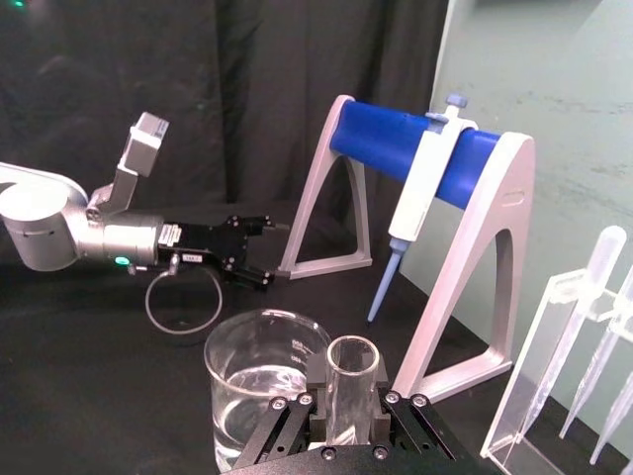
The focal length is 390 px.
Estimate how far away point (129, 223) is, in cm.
41.8
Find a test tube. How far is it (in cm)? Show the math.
Location: (352, 355)
Endpoints: (327, 390), (373, 390)
Span in the image = 373 - 327 = 46 px
Physical span ≈ 1.5 cm
Distance = focal length · physical span / span in the image = 390 · 1.5 / 46 = 12.7 cm
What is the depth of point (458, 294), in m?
0.350
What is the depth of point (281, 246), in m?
0.709
